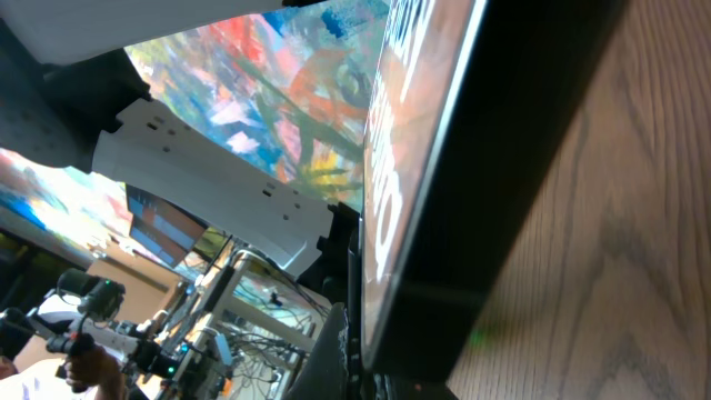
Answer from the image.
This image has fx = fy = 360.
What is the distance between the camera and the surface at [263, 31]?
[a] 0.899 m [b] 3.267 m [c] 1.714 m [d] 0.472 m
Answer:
a
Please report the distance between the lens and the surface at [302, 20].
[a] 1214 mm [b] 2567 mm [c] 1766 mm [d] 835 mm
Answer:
d
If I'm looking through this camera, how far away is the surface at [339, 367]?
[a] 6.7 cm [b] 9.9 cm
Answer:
a
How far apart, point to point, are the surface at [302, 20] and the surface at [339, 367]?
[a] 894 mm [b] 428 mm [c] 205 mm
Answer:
a
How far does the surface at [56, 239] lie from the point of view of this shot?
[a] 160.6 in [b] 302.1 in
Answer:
a
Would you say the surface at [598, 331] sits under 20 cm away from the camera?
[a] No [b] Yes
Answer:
a
